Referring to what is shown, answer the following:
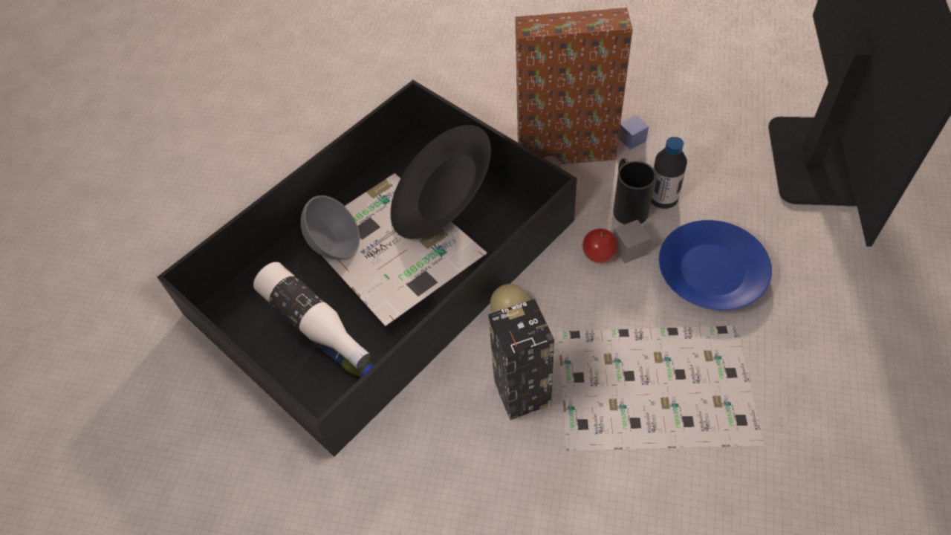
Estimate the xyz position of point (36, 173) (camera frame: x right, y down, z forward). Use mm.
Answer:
(-898, -192, 1597)

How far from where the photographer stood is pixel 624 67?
4.375ft

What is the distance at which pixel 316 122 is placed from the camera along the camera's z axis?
5.354ft

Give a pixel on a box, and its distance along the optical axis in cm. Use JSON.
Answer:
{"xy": [572, 82], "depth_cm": 135.5}

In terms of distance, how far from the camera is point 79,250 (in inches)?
58.12

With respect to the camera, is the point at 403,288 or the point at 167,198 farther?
the point at 167,198

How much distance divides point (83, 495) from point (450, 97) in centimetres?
100.4

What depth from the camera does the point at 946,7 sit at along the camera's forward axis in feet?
3.341

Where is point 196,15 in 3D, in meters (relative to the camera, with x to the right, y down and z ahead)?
(-0.665, -0.599, 1.862)

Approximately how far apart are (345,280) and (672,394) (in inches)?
22.51

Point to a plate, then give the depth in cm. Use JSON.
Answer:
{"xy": [440, 182], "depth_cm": 140.5}

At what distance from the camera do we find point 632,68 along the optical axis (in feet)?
5.474

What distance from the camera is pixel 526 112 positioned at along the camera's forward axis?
1407 mm

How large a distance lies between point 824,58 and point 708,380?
0.683m

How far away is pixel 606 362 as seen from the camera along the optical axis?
50.24 inches

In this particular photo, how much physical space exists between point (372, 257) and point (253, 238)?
22.4cm

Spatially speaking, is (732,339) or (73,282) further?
(73,282)

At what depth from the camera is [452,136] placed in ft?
4.671

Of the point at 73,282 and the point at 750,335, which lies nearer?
the point at 750,335
